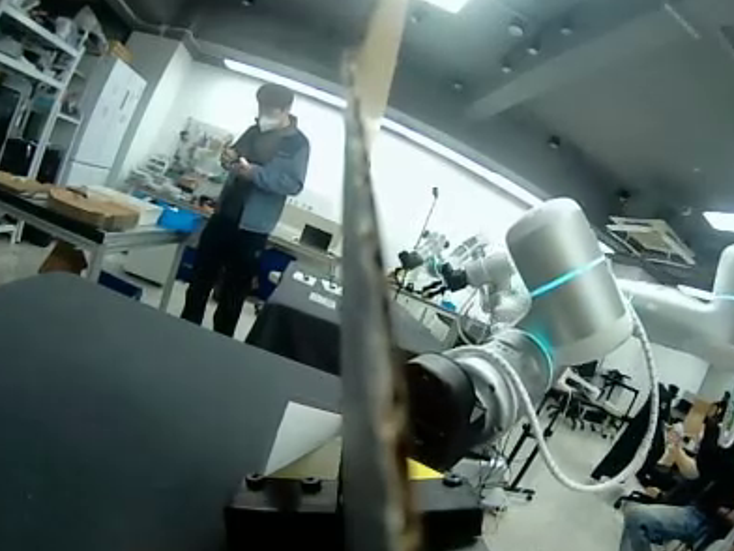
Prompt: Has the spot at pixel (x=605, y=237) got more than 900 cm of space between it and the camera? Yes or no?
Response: no

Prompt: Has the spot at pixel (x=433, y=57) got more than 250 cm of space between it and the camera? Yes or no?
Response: yes

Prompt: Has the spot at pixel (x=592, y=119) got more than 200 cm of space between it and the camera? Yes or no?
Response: yes

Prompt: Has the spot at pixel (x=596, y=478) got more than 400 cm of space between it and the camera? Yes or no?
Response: no

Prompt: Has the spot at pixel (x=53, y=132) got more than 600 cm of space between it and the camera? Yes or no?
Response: no

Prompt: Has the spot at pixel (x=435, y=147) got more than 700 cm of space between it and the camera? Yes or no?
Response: no

